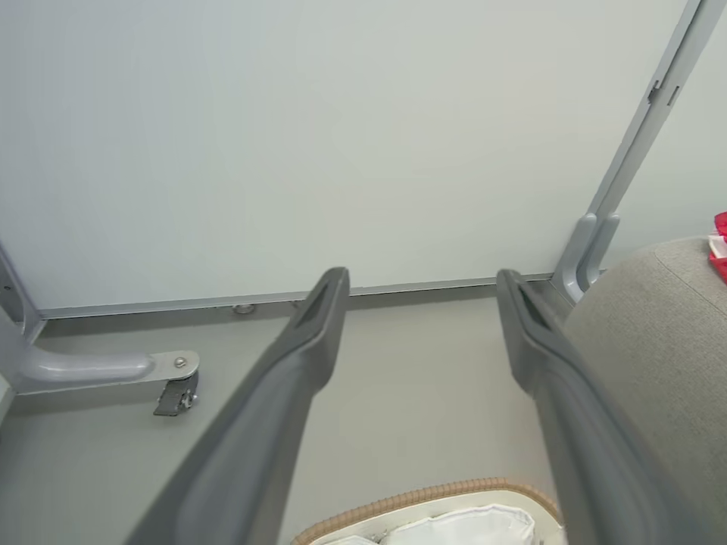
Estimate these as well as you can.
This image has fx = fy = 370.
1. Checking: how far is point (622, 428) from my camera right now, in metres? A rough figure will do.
0.06
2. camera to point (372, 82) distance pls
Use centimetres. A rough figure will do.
47
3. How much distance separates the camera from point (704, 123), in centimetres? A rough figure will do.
61
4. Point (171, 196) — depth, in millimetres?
512
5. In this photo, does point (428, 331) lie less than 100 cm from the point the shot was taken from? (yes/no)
Yes.
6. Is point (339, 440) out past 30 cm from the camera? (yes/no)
Yes.
